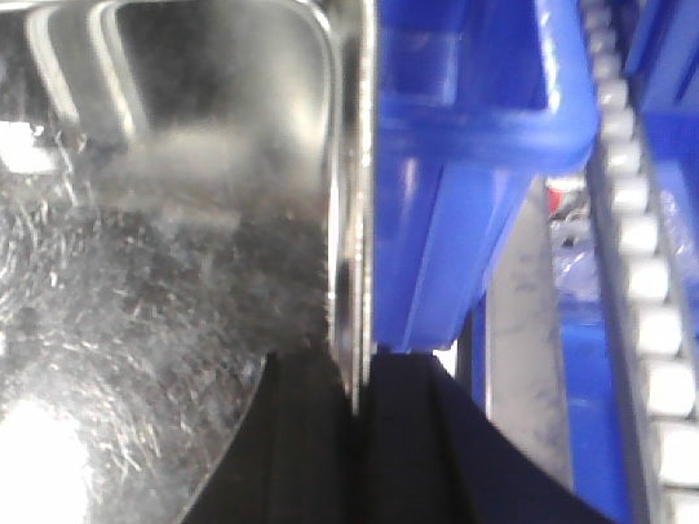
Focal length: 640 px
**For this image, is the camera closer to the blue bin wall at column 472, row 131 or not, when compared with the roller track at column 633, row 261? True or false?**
true

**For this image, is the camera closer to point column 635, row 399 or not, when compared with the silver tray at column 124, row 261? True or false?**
false

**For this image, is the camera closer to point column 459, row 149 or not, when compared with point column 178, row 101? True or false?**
false

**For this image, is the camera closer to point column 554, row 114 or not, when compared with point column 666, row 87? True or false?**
true

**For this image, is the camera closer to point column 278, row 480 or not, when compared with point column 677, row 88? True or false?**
true

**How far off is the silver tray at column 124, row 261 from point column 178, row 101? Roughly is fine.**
approximately 2 in

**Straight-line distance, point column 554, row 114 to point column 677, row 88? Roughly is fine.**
approximately 12 in

